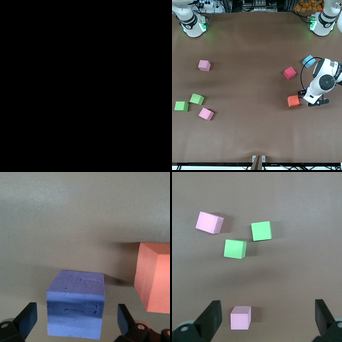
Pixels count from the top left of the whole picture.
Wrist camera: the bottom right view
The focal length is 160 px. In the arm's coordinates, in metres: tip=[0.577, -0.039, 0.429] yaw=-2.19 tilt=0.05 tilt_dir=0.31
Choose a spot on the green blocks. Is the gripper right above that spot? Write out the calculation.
Green blocks: at (235, 248)
Going straight down, the gripper lands at: (279, 249)
Gap right in the picture ≈ -0.147 m
Gap up in the picture ≈ 0.012 m
Picture right, in the arm's axes = (cos(yaw), sin(yaw)) = (cos(-2.19), sin(-2.19)) = (-0.580, -0.814)
Picture up, in the arm's axes = (-sin(yaw), cos(yaw)) = (0.814, -0.580)
Move = gap right × picture right + gap up × picture up = -0.147 × (-0.580, -0.814) + 0.012 × (0.814, -0.580) = (0.095, 0.113) m
Target = tip + move = (0.577, -0.039) + (0.095, 0.113) = (0.672, 0.074) m
Length of the move = √(0.095² + 0.113²) = 0.148 m
Lined up (within 0.02 m)? 0.148 ≥ 0.02, so no
